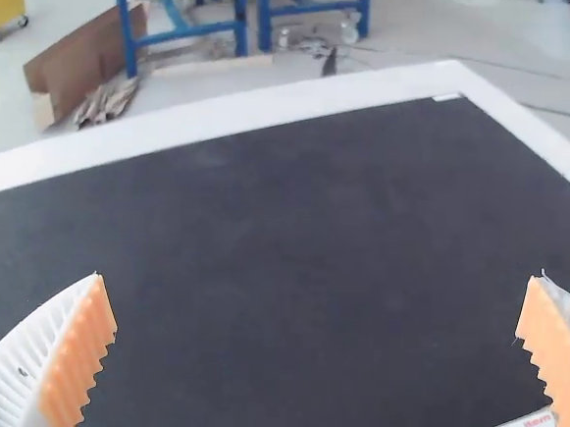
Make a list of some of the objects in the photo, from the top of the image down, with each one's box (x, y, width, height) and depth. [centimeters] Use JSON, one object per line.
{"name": "brown cardboard box", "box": [24, 4, 122, 125], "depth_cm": 252.6}
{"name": "clear plastic bottle", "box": [340, 19, 19, 26], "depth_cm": 350.2}
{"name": "clear plastic bottle", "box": [278, 27, 11, 24], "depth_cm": 336.5}

